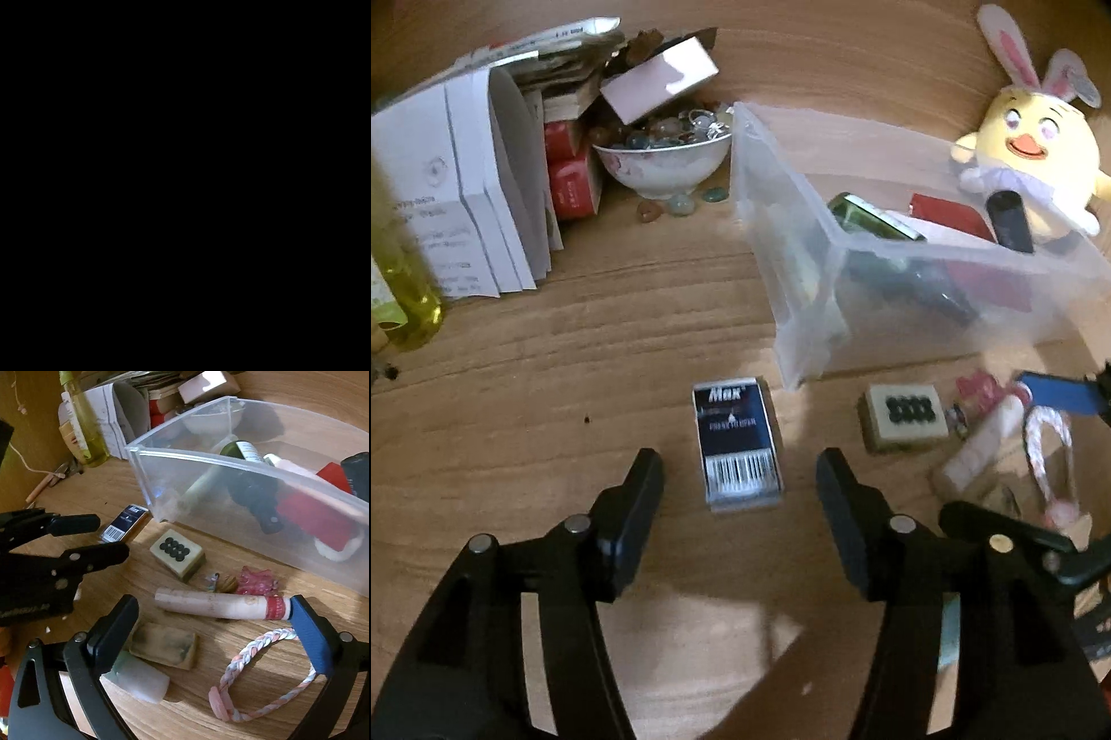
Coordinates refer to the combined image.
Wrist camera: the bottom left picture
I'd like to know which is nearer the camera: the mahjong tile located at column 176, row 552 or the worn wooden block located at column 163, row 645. worn wooden block
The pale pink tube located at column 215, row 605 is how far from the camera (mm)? 106
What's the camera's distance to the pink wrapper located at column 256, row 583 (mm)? 124
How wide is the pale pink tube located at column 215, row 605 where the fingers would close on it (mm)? 15
